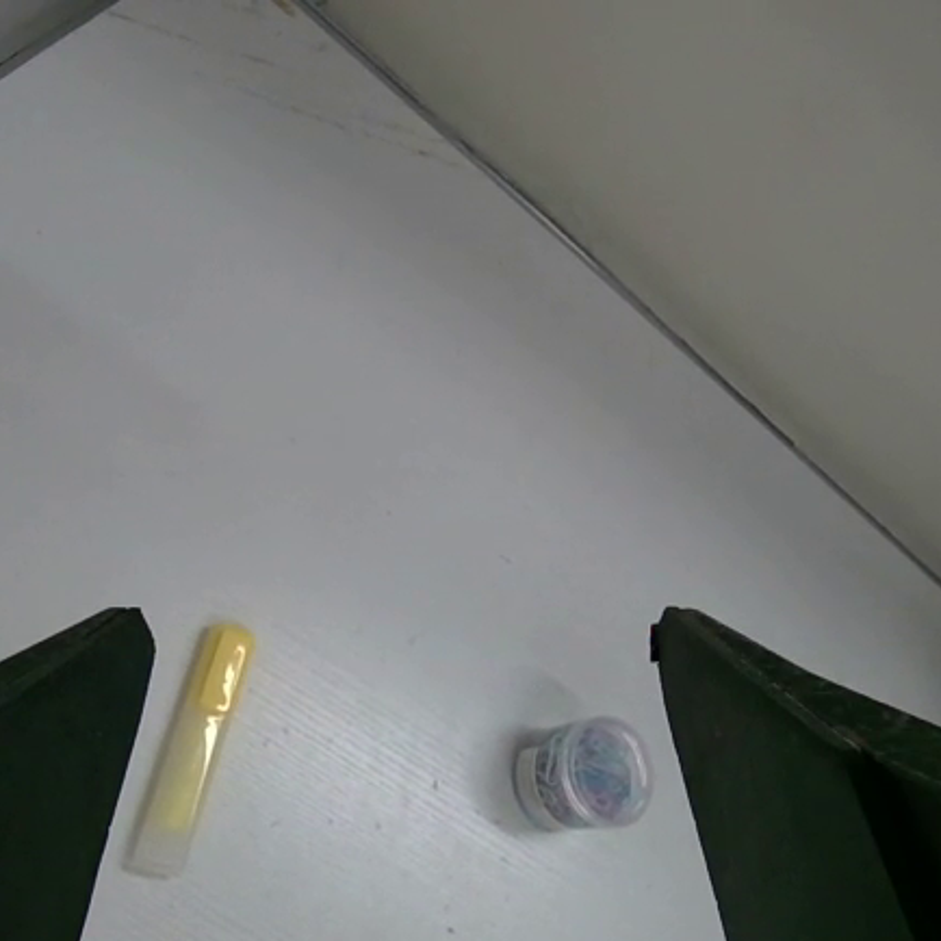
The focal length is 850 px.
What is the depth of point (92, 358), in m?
0.442
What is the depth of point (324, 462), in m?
0.490
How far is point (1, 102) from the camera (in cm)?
46.4
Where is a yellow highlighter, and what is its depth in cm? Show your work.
Position in the image: (191, 749)
Endpoints: (150, 873), (233, 625)
Span in pixels = sqrt((233 - 150)^2 + (873 - 625)^2) = 262 px
Actual span: about 11.8 cm
Depth = focal length * actual span / span in pixels = 850 * 11.8 / 262 = 38.3 cm
